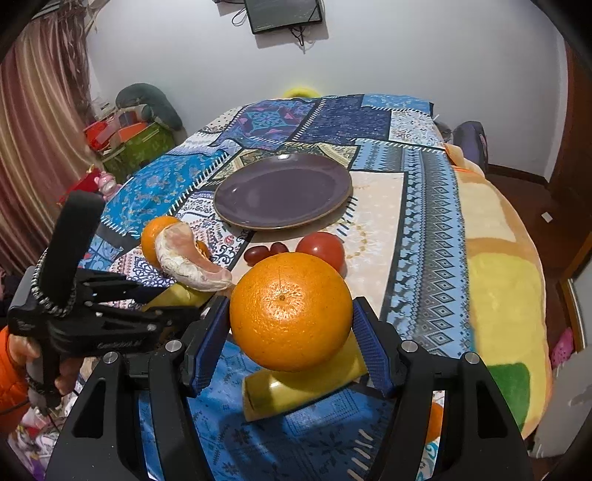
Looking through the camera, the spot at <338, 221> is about 27 centimetres away.
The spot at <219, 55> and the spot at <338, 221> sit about 145 centimetres from each other.
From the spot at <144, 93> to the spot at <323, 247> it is 172 centimetres.
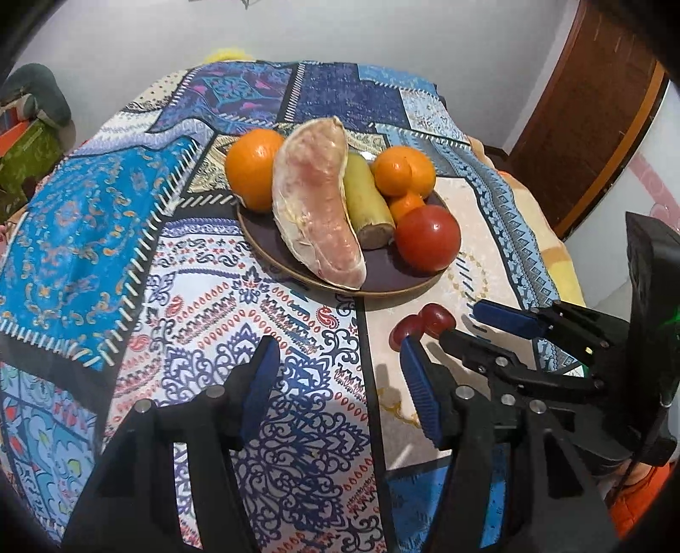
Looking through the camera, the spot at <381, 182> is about 20 centimetres away.
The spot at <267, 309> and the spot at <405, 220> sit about 11 centimetres from each other.
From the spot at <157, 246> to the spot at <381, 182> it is 19 centimetres.
